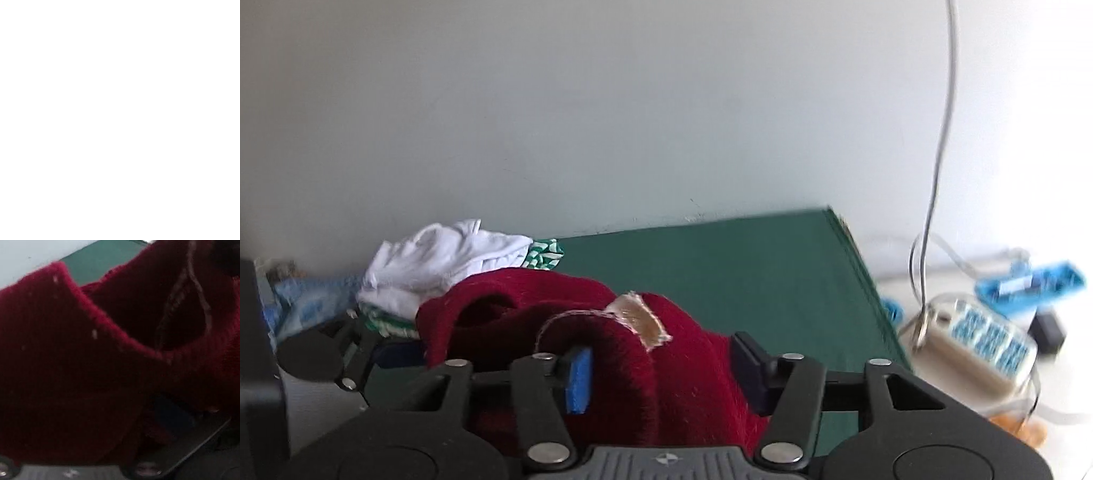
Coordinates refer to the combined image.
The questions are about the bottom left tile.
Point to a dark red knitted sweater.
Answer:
[65, 363]

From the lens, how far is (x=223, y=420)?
0.10 meters

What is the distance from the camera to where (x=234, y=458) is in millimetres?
71

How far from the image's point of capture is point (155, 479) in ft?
0.21

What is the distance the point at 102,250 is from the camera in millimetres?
489

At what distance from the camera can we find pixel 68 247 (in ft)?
1.70

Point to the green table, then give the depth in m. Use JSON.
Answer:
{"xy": [107, 255], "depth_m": 0.472}

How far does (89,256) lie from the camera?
48.3cm

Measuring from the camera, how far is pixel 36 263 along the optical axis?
19.72 inches
